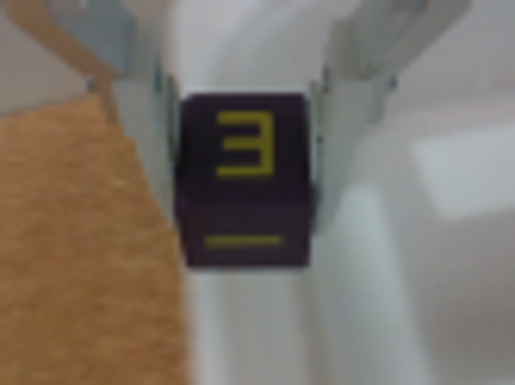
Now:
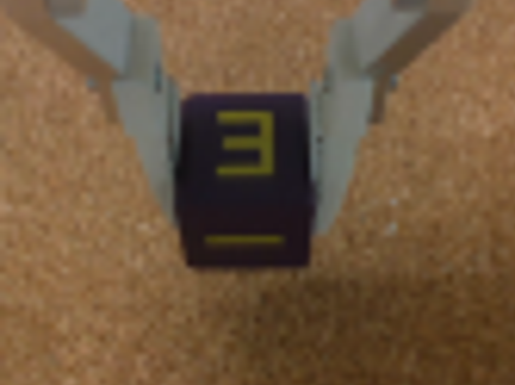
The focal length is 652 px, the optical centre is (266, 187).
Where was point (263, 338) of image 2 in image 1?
out of view
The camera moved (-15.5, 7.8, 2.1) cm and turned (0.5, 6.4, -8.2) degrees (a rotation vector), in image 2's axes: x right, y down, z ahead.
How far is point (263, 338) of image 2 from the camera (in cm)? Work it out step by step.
Same point in image 1: out of view, so can't triangulate
Estimated depth ~ 23.4 cm
